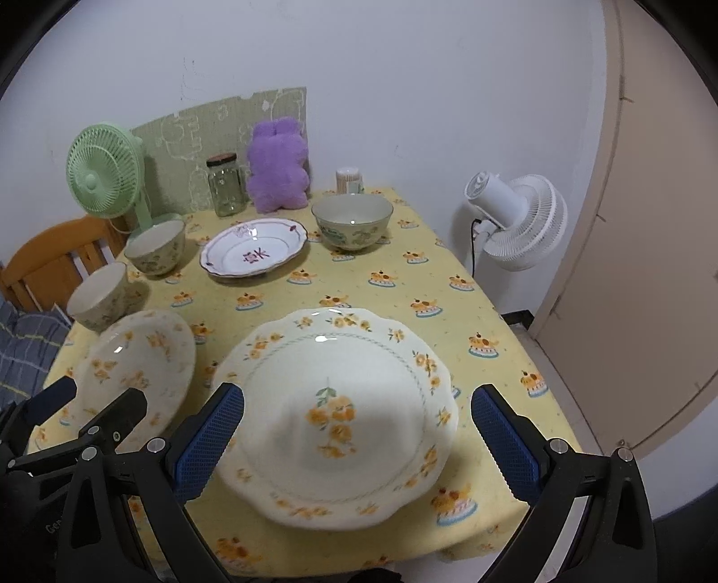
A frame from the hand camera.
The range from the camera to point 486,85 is 20.3 in.
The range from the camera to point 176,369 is 9.1 in.
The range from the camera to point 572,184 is 30.3 in.
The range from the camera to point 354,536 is 6.2 in.
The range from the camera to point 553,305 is 41.9 in.
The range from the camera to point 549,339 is 44.2 in.
